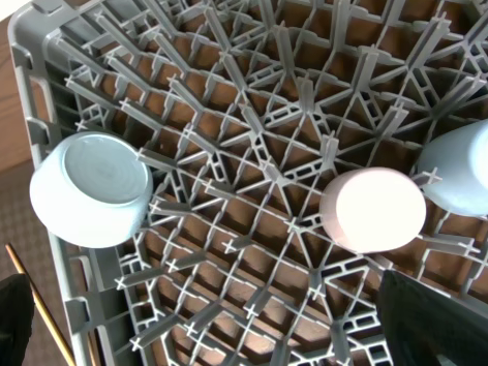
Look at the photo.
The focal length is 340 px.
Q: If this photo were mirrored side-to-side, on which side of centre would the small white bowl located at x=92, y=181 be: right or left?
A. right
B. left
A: A. right
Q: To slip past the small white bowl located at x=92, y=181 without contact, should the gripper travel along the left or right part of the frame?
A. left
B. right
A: B. right
